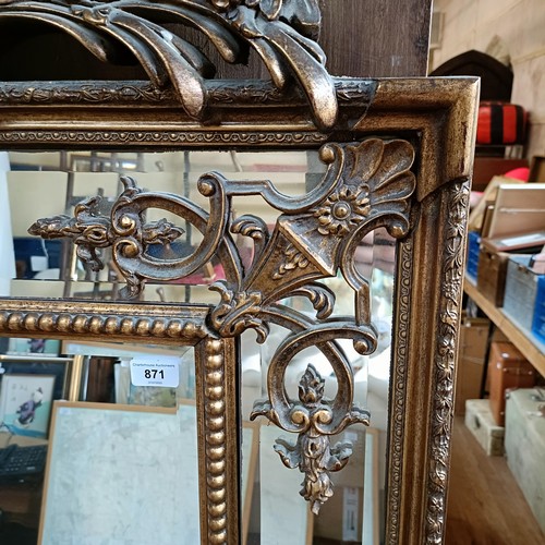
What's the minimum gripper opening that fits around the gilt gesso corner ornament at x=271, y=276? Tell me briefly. Maybe 287 millimetres.
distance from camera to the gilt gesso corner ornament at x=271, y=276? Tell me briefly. About 774 millimetres.
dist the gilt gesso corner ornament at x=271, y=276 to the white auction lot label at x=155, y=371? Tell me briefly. That's roughly 154 millimetres.
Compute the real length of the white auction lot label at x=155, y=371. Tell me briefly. Probably 48 millimetres.
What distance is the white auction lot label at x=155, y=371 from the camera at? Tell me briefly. It's 812 millimetres away.
